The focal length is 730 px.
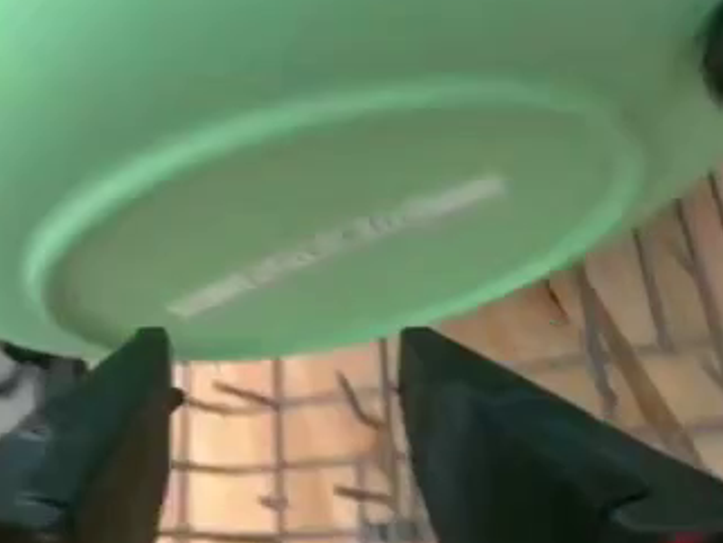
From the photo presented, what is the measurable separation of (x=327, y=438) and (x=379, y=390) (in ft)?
0.136

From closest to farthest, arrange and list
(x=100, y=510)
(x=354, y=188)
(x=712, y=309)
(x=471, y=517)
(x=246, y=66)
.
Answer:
1. (x=100, y=510)
2. (x=471, y=517)
3. (x=246, y=66)
4. (x=354, y=188)
5. (x=712, y=309)

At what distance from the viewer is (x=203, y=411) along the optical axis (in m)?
0.477

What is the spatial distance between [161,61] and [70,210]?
3.9cm

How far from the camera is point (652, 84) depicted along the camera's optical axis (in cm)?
14.4

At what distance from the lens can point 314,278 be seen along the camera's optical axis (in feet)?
0.662

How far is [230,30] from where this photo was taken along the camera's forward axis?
0.108 m

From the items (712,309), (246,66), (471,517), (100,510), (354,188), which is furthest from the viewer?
(712,309)

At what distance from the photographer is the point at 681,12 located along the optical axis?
0.132 m

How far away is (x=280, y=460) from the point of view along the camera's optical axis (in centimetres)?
43.2

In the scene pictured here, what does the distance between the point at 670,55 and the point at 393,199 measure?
0.198ft

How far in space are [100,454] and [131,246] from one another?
0.092 m

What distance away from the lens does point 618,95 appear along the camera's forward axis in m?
0.143

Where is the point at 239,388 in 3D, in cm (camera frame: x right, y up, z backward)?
(-7.9, -7.5, -46.6)

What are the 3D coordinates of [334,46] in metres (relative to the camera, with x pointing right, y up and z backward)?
(-0.004, 0.035, -0.113)

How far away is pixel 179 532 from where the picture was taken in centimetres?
45.8

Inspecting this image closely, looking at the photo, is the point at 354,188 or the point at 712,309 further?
the point at 712,309

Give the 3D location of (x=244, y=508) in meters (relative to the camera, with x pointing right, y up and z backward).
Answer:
(-0.071, -0.141, -0.437)

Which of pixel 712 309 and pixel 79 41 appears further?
pixel 712 309

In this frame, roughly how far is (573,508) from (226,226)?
0.104 m

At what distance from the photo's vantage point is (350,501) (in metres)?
0.402

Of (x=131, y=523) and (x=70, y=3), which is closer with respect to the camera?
(x=131, y=523)

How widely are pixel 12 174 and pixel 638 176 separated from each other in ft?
0.441
